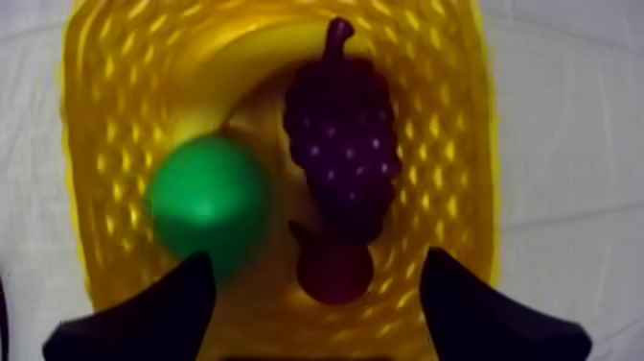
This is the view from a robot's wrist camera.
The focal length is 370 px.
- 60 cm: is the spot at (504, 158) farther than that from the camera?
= no
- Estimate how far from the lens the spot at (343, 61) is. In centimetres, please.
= 19.4
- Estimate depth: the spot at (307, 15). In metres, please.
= 0.194
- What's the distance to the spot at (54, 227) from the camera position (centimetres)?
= 20.3
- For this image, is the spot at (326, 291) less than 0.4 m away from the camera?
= yes
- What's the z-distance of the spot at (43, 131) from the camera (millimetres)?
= 197
